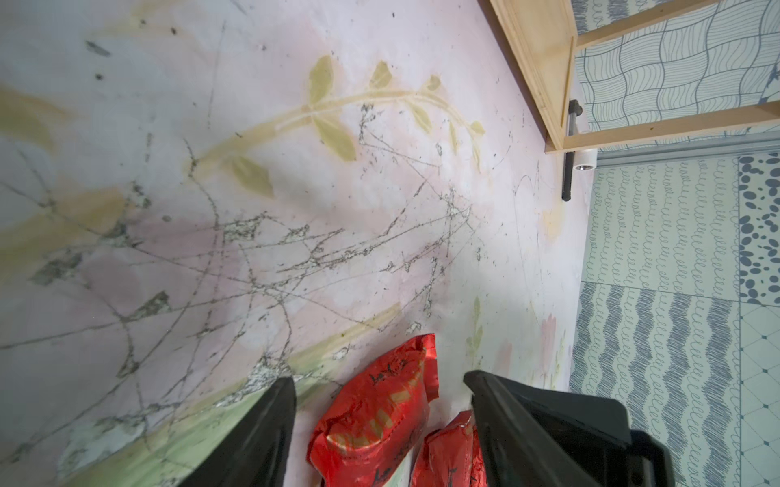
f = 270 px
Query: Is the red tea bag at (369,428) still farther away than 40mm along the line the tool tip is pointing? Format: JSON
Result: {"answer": false}
